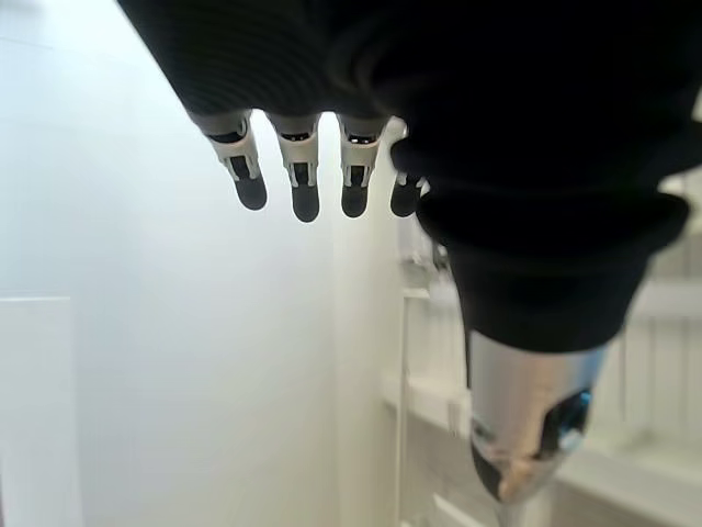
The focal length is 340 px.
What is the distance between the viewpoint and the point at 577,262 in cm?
7.6

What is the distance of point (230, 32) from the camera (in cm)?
5.4

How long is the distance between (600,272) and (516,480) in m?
0.095

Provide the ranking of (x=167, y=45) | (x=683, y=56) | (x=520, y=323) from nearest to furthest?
(x=683, y=56) → (x=167, y=45) → (x=520, y=323)

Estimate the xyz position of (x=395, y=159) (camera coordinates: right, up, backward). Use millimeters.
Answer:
(8, 23, -64)

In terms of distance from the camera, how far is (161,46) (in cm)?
6.0

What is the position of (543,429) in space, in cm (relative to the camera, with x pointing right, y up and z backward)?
(6.5, -5.1, -11.6)

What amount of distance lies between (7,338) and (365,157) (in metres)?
0.694

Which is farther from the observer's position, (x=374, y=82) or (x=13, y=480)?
(x=13, y=480)

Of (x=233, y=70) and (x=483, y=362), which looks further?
(x=483, y=362)

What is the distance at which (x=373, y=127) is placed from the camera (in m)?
0.092

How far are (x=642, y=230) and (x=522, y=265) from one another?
0.024 meters

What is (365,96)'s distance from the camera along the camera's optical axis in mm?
61

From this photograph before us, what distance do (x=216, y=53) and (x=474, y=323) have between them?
0.315 ft

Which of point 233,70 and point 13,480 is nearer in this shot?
point 233,70

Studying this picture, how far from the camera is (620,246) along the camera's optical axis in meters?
0.072

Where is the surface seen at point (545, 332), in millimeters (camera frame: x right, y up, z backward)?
(52, -14, -93)

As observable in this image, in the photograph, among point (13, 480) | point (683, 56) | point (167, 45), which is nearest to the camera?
point (683, 56)

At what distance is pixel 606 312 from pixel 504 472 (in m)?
0.081

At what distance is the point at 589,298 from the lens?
0.086 meters

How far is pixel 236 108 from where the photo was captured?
2.85 inches

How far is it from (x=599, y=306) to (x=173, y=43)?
0.357 feet

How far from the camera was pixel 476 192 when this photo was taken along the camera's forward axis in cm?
6.2
